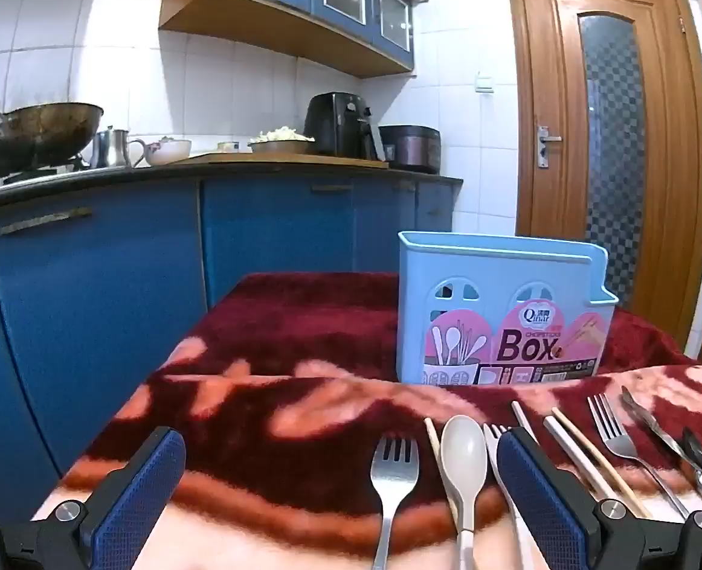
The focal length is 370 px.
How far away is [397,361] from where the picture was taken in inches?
12.38

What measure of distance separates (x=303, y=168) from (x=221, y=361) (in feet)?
1.97

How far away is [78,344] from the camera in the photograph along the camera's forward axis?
1.534 feet

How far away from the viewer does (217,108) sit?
1.13m

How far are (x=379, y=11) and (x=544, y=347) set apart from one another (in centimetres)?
156.0

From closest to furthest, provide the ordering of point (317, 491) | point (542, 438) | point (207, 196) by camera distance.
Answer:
point (317, 491) → point (542, 438) → point (207, 196)

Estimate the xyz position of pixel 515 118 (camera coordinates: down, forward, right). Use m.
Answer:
(-0.728, 1.376, 0.698)

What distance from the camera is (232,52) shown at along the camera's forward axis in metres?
1.12

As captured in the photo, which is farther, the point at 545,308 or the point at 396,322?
the point at 396,322

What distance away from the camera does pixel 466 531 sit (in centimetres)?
12.5

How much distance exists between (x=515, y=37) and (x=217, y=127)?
4.250ft

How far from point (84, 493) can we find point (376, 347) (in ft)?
0.89

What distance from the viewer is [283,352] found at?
33.5 centimetres

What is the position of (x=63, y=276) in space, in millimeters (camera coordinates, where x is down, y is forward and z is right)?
(-25, 436, -427)

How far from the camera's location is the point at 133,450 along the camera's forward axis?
0.18 meters

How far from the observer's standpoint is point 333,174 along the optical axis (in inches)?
35.78

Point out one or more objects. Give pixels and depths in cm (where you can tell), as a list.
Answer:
- metal fork (386, 519): 14.4 cm
- beige spoon (463, 489): 15.0 cm
- knife (673, 447)
- light blue chopstick box (504, 314): 25.5 cm

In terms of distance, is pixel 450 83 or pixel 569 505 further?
pixel 450 83
